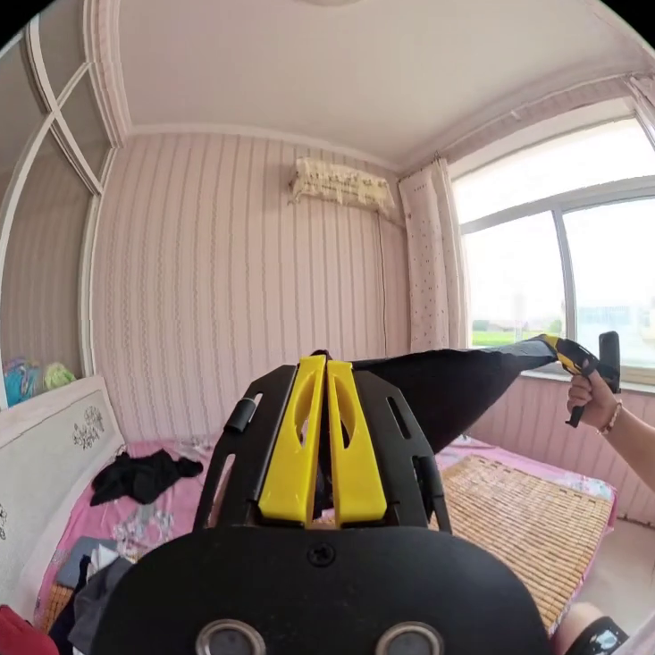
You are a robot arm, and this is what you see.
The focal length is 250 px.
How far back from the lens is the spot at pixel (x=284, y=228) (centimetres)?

229.2

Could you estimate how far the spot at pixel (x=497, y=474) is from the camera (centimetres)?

116.3

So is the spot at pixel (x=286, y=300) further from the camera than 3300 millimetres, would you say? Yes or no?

no

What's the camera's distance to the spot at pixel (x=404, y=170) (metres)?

2.905

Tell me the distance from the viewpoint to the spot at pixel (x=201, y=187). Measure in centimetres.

190.1

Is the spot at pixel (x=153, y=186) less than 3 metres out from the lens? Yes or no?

yes

